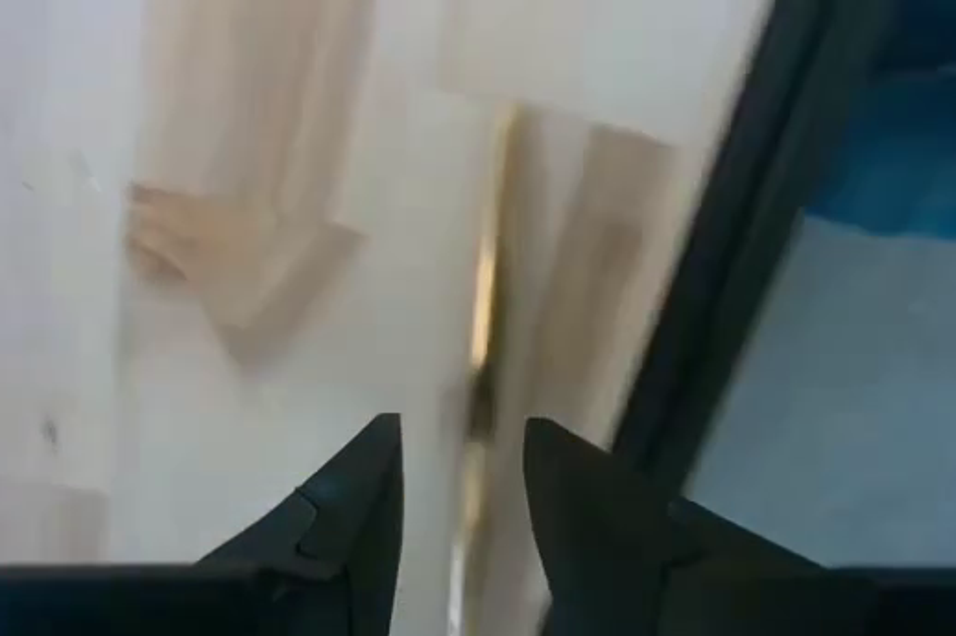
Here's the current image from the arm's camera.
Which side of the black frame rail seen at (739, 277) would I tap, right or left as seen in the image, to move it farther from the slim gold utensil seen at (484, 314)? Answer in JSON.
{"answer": "left"}
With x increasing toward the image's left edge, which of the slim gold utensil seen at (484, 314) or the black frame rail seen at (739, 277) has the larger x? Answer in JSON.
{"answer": "the slim gold utensil"}
